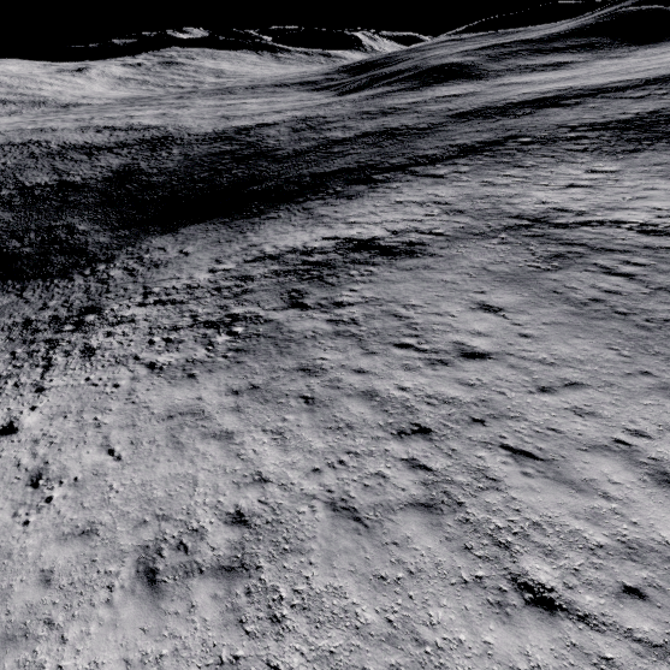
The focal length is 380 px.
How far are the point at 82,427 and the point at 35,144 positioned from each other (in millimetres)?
89385

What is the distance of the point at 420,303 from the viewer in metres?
15.6

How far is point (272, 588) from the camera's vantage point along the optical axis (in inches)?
272

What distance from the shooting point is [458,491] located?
26.4 feet

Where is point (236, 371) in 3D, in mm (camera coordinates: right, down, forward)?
(-3695, 1350, 14180)

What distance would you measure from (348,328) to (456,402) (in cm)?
585

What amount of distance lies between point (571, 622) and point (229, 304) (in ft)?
59.8

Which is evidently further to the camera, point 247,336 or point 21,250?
point 21,250

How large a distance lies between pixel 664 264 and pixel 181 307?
2229cm

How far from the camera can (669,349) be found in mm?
10624

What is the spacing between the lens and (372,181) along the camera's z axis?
35.1 m

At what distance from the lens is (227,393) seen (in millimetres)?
12963

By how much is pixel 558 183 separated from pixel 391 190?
11.9 metres

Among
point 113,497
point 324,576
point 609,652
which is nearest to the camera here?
point 609,652

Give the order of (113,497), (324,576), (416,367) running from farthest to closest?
(416,367) → (113,497) → (324,576)

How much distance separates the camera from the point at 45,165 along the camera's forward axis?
64587 mm

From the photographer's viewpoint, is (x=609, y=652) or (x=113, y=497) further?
(x=113, y=497)

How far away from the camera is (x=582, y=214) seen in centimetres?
1986

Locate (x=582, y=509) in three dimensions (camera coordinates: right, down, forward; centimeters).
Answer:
(456, 323, 726)

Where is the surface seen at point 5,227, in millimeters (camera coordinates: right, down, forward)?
(-41758, -13519, 47254)

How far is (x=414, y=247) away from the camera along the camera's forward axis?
21.0m

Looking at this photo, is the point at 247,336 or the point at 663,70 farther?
the point at 663,70

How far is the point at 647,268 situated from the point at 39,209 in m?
64.3
